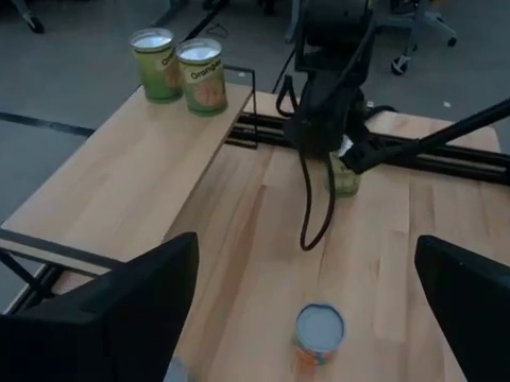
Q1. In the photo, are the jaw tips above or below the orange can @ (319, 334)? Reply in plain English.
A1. The jaw tips appear above the orange can @ (319, 334) in the photo.

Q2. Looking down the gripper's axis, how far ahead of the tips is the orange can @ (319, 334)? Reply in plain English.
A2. Measured along the approach axis, the fingertips are short of the orange can @ (319, 334) by 10 inches.

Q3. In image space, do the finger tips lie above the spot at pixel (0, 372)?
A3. Yes.

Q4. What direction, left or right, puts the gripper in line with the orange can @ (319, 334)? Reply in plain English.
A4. For alignment with the orange can @ (319, 334), the direction of travel is right.

